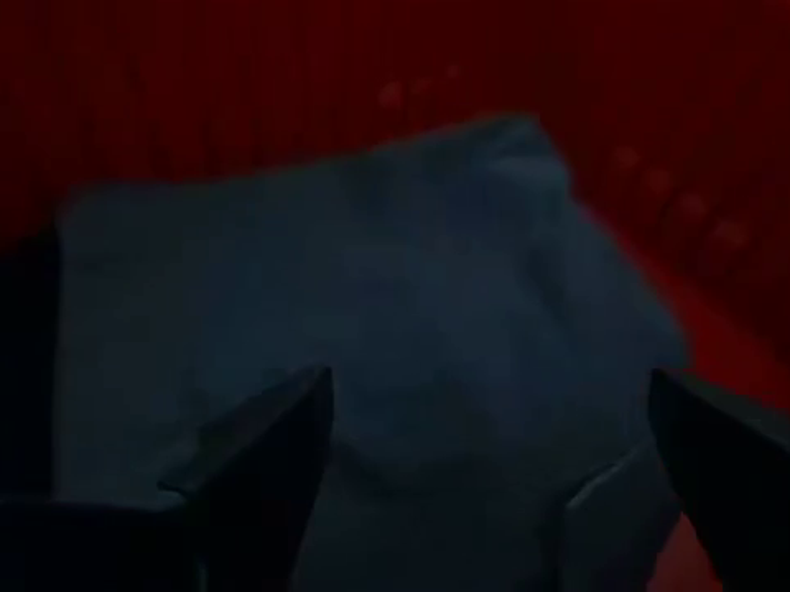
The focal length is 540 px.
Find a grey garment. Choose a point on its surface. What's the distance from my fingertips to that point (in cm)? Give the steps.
Where the fingertips would meet: pixel (499, 394), depth: about 11.0 cm
Grey garment: pixel (407, 263), depth: about 27.1 cm
Forward = object depth - fingertip depth = 27.1 - 11.0 = 16.1 cm
Right of the fingertips: about -3.2 cm
Down from the fingertips: about -3.8 cm
Distance = sqrt(forward^2 + right^2 + down^2) = sqrt(16.1^2 + (-3.2)^2 + (-3.8)^2) = 16.8 cm
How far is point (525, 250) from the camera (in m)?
0.262
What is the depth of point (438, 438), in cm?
22.8
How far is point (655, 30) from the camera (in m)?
0.352
